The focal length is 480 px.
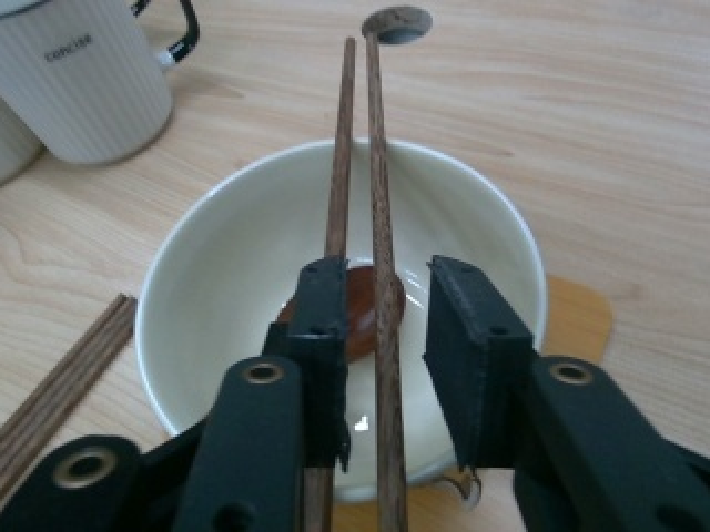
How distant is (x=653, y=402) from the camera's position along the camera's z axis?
176mm

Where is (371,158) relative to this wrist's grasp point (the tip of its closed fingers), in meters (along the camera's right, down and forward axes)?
(-0.001, -0.044, 0.054)

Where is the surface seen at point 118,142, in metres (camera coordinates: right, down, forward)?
(-0.141, -0.073, 0.283)

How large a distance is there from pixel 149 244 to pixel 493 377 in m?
0.22

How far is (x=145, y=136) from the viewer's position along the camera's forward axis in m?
0.29

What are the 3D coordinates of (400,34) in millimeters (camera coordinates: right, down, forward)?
(31, -159, 331)

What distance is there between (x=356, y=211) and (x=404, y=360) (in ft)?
0.21

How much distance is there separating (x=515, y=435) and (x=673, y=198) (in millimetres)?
198

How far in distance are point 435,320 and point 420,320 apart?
0.357 ft

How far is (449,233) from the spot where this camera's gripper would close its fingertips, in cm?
7.2

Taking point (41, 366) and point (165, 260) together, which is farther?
point (41, 366)

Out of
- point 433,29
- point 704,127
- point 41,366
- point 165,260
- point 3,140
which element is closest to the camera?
point 165,260

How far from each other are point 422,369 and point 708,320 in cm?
11.3

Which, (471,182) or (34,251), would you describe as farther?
(34,251)

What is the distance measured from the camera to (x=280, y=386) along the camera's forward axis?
6.8 centimetres

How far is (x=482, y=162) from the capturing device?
0.830 ft

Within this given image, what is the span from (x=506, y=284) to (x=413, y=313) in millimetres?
62

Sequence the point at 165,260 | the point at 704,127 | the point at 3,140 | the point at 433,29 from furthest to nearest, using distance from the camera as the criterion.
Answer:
the point at 433,29, the point at 3,140, the point at 704,127, the point at 165,260

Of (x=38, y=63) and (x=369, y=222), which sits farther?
(x=38, y=63)

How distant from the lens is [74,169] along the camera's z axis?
0.30 metres

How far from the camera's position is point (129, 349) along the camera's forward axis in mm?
217

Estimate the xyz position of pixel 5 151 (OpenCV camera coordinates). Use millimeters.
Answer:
(-213, -70, 287)

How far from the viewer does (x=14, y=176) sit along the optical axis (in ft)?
0.98

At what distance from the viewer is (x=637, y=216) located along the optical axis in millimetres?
221

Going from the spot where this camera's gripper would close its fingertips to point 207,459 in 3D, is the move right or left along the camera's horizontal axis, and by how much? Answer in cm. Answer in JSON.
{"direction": "left", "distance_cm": 2.3}

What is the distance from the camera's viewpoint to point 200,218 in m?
0.17

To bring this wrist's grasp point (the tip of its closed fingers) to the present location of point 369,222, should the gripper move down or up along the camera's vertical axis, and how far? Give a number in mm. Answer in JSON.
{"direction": "up", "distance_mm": 24}
